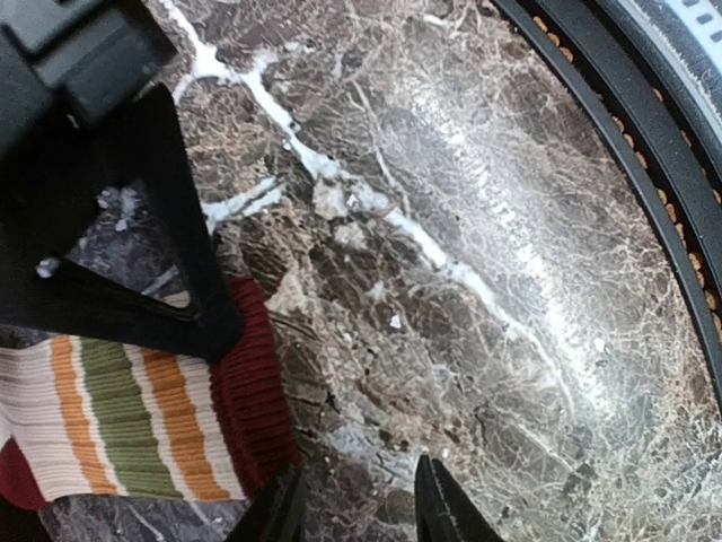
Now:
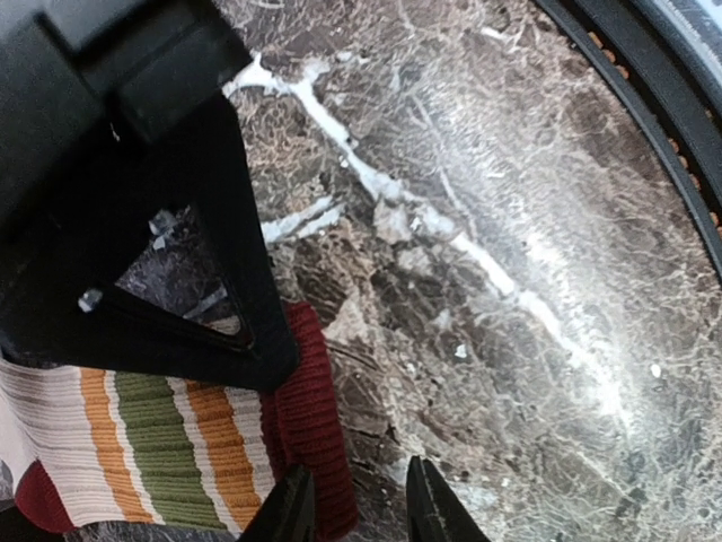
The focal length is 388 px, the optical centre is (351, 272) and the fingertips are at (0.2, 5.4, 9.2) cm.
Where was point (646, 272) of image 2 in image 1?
[586, 246]
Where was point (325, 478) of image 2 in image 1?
[269, 443]
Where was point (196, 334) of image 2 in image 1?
[147, 305]
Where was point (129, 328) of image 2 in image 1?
[80, 292]
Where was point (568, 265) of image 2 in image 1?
[502, 239]
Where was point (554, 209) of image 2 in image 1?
[488, 184]
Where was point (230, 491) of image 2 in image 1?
[184, 459]
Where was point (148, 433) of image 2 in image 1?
[110, 404]
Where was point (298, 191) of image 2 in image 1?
[244, 173]
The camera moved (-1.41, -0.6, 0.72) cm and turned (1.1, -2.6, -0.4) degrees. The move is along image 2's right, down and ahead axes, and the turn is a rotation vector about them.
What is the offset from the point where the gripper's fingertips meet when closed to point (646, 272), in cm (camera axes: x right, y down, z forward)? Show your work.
Same point in image 1: (586, 246)
Lens distortion: too large to triangulate
Depth ~ 10.3 cm
Right of the camera ~ 9.8 cm
Down from the camera ~ 0.0 cm
From the fingertips = (right, down, depth) - fingertips = (9.8, 0.0, 10.3) - (0.2, 5.4, 9.2) = (9.6, -5.4, 1.1) cm
Between the fingers? no
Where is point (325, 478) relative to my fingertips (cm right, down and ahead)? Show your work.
Same point in image 1: (269, 443)
Lens distortion: too large to triangulate
Depth ~ 10.5 cm
Right of the camera ~ -0.8 cm
Down from the camera ~ 6.2 cm
From the fingertips = (right, down, depth) - fingertips = (-0.8, 6.2, 10.5) - (0.2, 5.4, 9.2) = (-1.0, 0.8, 1.3) cm
Between the fingers? maybe
